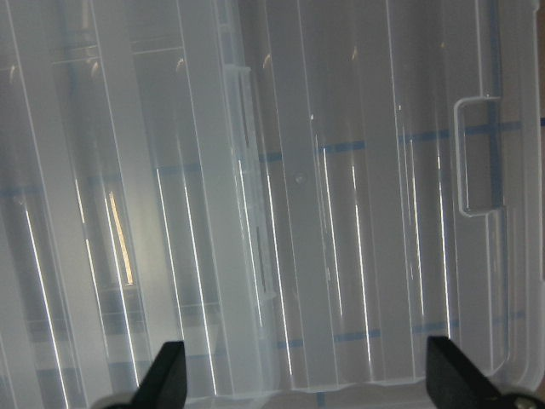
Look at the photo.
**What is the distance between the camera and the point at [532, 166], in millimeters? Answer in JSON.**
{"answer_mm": 475}

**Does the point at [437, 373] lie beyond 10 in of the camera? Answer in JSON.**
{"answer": false}

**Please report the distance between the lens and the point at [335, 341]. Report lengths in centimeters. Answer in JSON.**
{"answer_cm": 50}

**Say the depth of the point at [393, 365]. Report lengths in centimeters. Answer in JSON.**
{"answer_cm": 51}

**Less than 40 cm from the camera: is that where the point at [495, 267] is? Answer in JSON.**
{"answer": false}

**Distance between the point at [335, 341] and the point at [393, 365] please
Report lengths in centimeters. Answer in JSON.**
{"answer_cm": 8}

